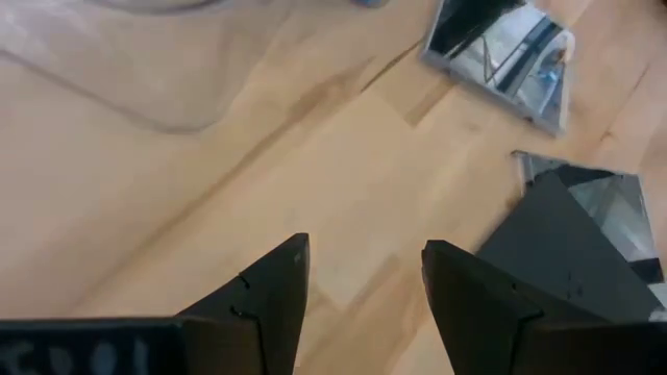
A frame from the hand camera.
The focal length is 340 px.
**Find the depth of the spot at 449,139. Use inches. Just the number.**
10.9

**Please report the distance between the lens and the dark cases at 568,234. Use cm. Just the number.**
27.0

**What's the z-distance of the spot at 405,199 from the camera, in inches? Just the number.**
9.7

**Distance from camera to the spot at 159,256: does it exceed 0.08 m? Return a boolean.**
true

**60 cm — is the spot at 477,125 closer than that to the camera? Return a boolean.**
true

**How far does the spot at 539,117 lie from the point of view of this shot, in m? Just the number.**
0.305

